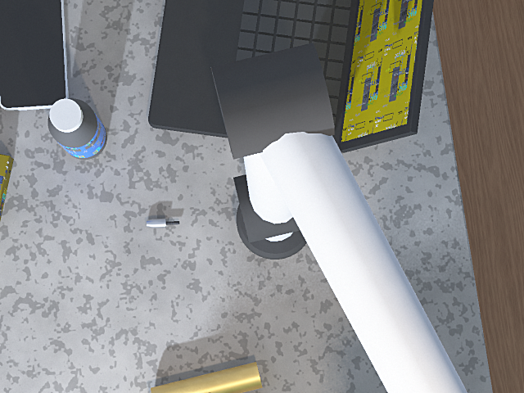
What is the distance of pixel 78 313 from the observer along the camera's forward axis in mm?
1435

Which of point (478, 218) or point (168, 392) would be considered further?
point (478, 218)

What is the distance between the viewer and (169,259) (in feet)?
4.73

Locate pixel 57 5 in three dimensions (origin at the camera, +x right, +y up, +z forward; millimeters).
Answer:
(-215, 201, 1462)

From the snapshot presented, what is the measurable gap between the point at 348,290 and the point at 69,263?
0.61m

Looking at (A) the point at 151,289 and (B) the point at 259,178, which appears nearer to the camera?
(B) the point at 259,178

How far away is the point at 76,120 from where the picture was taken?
131.1 centimetres

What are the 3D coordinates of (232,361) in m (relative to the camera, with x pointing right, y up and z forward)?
(-0.030, -0.169, 1.429)

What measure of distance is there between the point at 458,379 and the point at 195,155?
598mm

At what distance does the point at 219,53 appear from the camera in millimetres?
1452

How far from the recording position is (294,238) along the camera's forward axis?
55.42 inches

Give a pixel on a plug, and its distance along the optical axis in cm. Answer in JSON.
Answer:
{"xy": [160, 223], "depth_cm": 143.5}

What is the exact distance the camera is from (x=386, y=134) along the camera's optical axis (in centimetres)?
132.0

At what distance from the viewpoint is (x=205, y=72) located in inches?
57.10

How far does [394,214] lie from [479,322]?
0.463 ft

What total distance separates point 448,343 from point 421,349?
547 mm

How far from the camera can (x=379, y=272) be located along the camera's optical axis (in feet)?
2.89

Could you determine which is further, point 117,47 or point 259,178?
point 117,47
